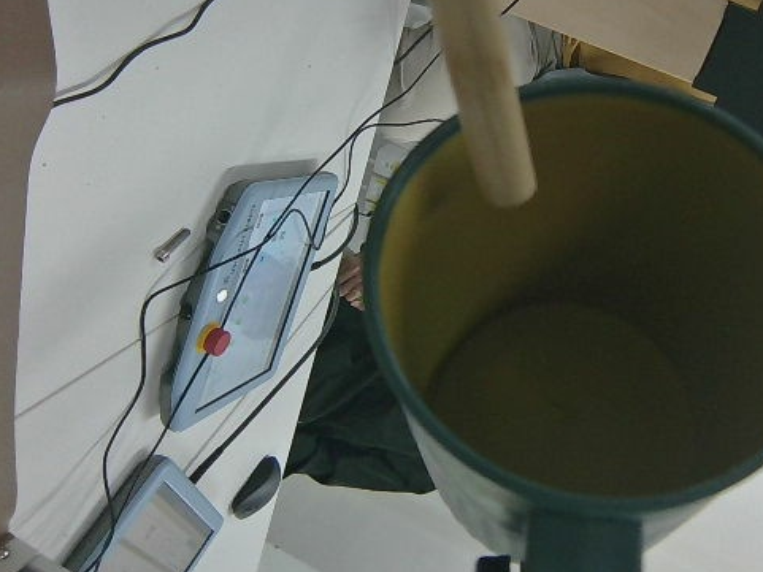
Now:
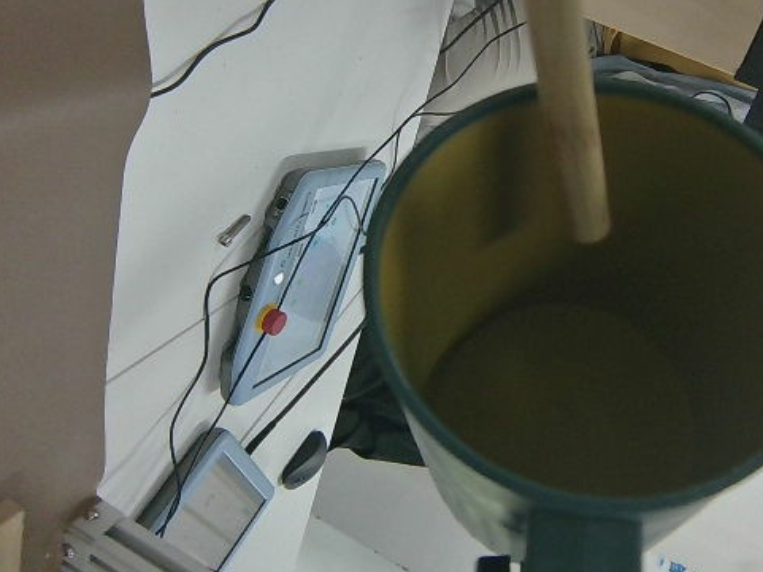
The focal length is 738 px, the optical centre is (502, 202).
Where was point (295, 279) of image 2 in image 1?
[240, 296]
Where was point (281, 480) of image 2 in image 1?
[231, 509]
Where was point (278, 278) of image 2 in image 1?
[221, 295]
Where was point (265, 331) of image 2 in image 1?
[208, 352]
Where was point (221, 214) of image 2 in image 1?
[157, 228]
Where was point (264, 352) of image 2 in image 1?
[207, 374]
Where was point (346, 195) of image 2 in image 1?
[294, 208]
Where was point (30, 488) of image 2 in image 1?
out of view
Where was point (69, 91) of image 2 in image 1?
out of view
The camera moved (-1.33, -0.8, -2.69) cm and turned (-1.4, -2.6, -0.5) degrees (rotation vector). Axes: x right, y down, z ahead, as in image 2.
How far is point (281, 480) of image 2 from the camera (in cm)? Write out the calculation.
In image 1: (231, 509)
Lens distortion: small
Corrected for the turn = (231, 509) rotated by (1.4, 2.6, 0.5) degrees = (268, 481)
Parallax in x = 268 - 281 = -13 px
Pixels from centre = 268 - 502 = -234 px
Depth = (focal length * move right - pixels from centre * move ahead) / parallax = (738 * (-1.33) - (-234) * (-2.69)) / (-13) = (-981.54 - 629.46) / (-13) = -1611 / (-13) = 123.9 cm
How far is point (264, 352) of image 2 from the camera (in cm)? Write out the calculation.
In image 1: (207, 374)
Lens distortion: small
Corrected for the turn = (207, 374) rotated by (1.4, 2.6, 0.5) degrees = (245, 350)
Parallax in x = 245 - 264 = -19 px
Pixels from centre = 245 - 502 = -257 px
Depth = (focal length * move right - pixels from centre * move ahead) / parallax = (738 * (-1.33) - (-257) * (-2.69)) / (-19) = (-981.54 - 691.33) / (-19) = -1672.87 / (-19) = 88.0 cm
